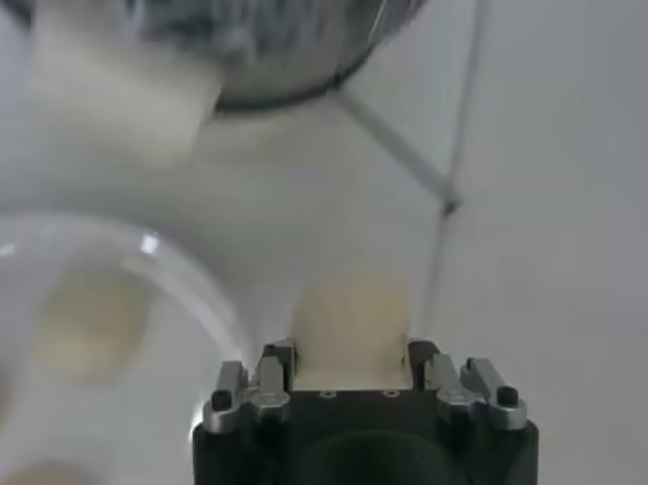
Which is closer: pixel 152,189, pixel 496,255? pixel 152,189
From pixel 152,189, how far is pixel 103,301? 9.7 centimetres
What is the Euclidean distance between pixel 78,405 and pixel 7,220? 14.8 centimetres
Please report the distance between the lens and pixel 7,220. 31.7 centimetres
